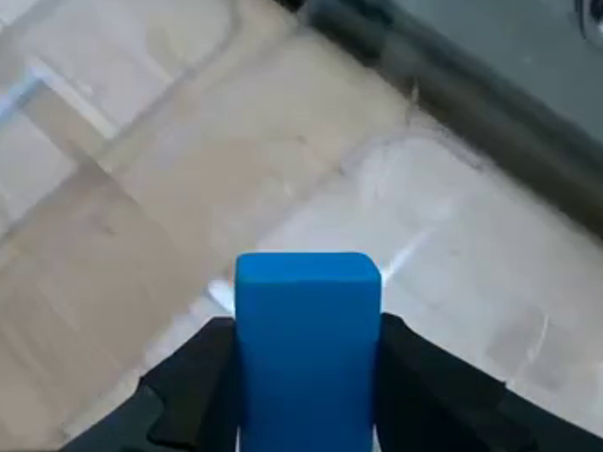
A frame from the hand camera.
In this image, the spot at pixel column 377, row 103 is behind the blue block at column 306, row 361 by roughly 15.1cm.
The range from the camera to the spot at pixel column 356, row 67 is 25.2cm.
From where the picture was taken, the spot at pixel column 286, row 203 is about 22.8cm away.
